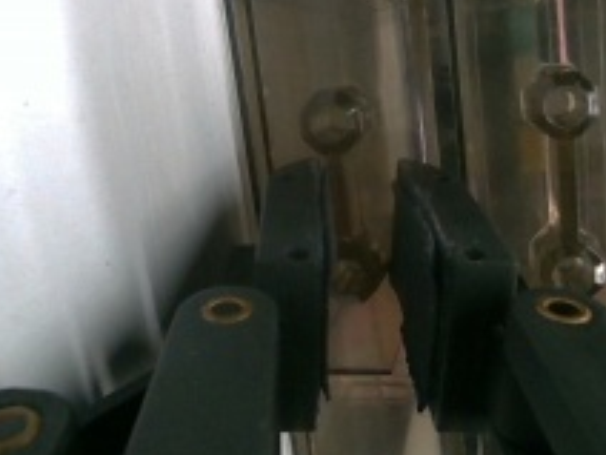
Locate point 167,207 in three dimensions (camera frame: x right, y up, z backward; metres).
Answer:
(-0.019, 0.003, -0.086)

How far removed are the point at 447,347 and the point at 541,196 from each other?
1.19 inches

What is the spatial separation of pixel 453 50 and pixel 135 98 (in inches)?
1.79

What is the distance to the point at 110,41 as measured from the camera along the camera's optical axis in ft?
0.245

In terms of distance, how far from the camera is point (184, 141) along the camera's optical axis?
0.301ft

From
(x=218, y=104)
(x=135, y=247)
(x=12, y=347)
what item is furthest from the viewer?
(x=218, y=104)

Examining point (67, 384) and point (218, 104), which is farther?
point (218, 104)

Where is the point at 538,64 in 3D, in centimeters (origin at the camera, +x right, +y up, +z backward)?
(3.3, 2.3, -8.6)

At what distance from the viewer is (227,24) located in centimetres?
10.6

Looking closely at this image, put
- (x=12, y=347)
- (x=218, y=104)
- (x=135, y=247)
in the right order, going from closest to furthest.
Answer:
(x=12, y=347), (x=135, y=247), (x=218, y=104)

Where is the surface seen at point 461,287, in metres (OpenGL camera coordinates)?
(0.018, -0.007, -0.073)

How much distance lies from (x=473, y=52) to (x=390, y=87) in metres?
0.013

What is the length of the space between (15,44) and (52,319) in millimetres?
27

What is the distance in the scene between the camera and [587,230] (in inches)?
3.54

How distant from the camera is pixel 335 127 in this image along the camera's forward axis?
9.5 cm

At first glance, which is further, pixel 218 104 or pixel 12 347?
pixel 218 104

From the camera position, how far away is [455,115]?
0.299 feet

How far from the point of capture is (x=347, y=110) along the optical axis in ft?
0.307

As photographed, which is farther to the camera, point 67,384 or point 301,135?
point 301,135

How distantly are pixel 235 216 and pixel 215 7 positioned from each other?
0.118 ft

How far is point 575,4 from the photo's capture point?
0.274 feet

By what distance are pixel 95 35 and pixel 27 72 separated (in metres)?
0.013

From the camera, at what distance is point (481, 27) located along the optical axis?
92 mm
